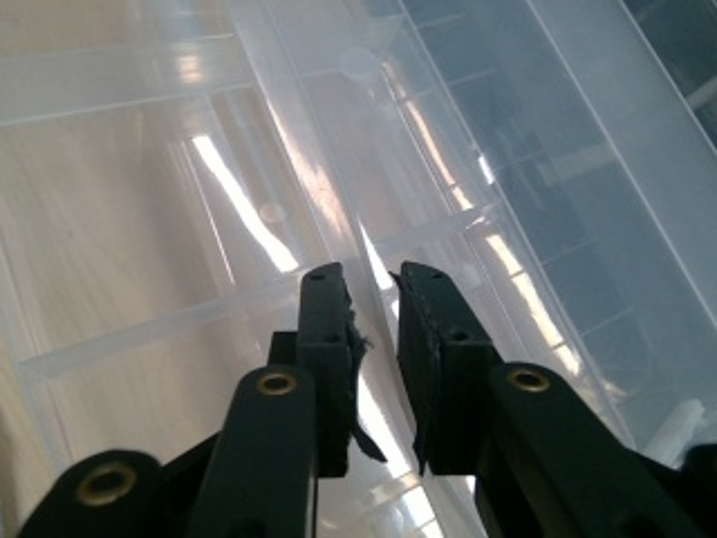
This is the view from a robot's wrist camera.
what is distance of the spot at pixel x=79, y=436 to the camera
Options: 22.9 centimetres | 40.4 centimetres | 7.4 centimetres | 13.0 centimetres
22.9 centimetres
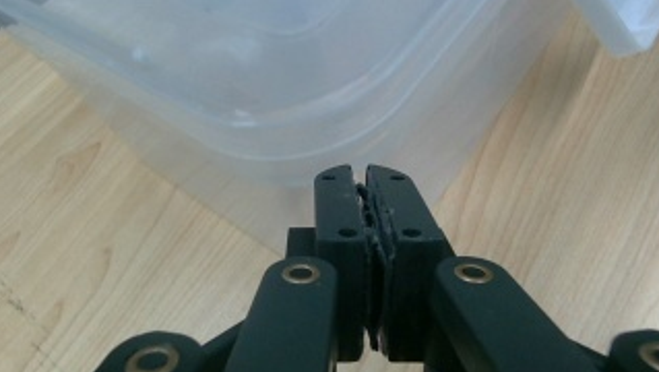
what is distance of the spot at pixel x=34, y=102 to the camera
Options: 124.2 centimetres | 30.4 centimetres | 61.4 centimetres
30.4 centimetres
